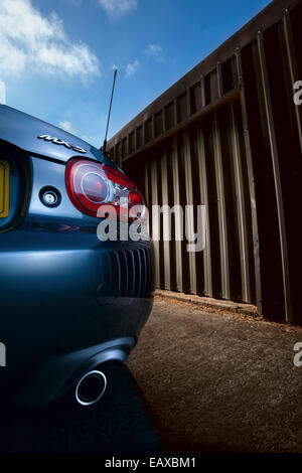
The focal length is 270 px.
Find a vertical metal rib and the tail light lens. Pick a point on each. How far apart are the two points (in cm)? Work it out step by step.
Vertical metal rib: at (276, 175), depth ≈ 199.9 cm
Tail light lens: at (102, 189), depth ≈ 84.3 cm
Difference in the image plane ≈ 111.2 cm
Depth difference = 199.9 - 84.3 = 115.6 cm
Distance = sqrt(difference in the image plane^2 + depth difference^2) = sqrt(111.2^2 + 115.6^2) = 160.4 cm
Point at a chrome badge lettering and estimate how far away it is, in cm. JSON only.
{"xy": [61, 143], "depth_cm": 80.4}
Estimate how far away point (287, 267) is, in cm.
191.3
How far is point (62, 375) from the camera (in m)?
0.710
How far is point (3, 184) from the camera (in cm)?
71.7
